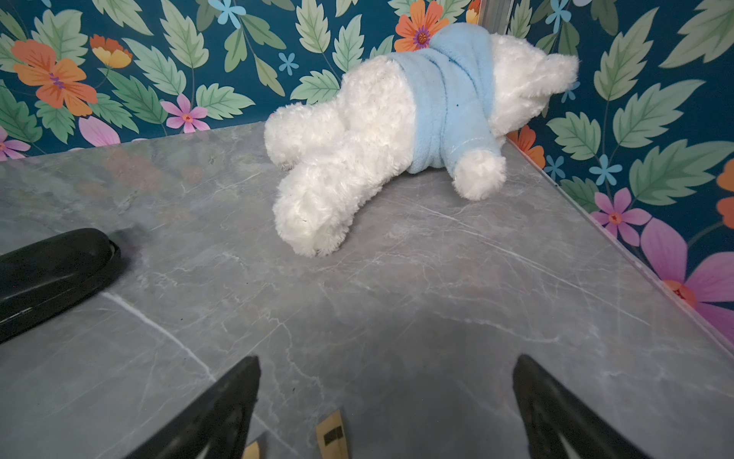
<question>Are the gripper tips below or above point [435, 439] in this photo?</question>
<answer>above</answer>
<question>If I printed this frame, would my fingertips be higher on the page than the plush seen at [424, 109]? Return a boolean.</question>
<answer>false</answer>
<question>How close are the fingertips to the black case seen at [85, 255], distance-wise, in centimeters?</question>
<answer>24</answer>
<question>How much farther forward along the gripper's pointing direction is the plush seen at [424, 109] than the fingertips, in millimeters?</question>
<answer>169</answer>
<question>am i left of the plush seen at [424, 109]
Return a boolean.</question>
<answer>true</answer>
